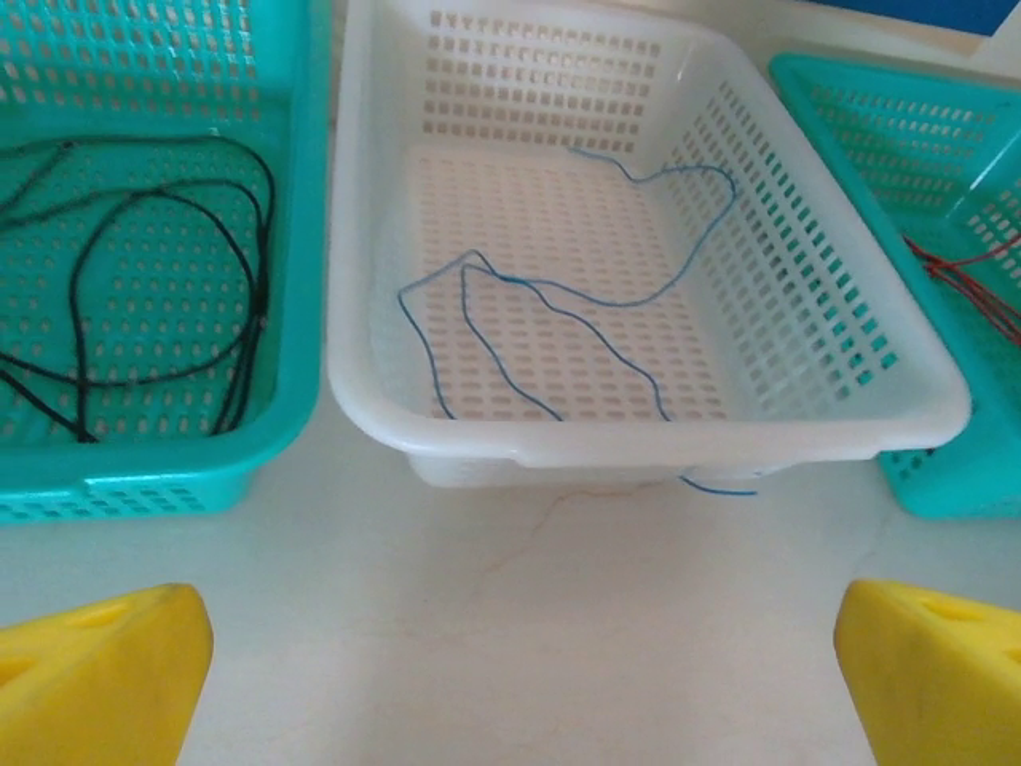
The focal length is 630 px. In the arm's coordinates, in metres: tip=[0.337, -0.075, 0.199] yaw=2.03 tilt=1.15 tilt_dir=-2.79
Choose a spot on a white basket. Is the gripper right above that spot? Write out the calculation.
White basket: at (638, 447)
Going straight down, the gripper lands: below the picture
Gap right in the picture ~ 0.059 m
Gap up in the picture ~ 0.087 m
Picture right, in the arm's axes = (cos(yaw), sin(yaw)) = (cos(2.03), sin(2.03)) = (-0.443, 0.896)
Picture up, in the arm's axes = (-sin(yaw), cos(yaw)) = (-0.896, -0.443)
Move = gap right * picture right + gap up * picture up = 0.059 * (-0.443, 0.896) + 0.087 * (-0.896, -0.443) = (-0.104, 0.014) m
Goal = tip + move = (0.337, -0.075) + (-0.104, 0.014) = (0.233, -0.061) m
Length of the move = sqrt((-0.104)**2 + 0.014**2) = 0.105 m
Lined up (within 0.02 m)? 0.105 >= 0.02, so no
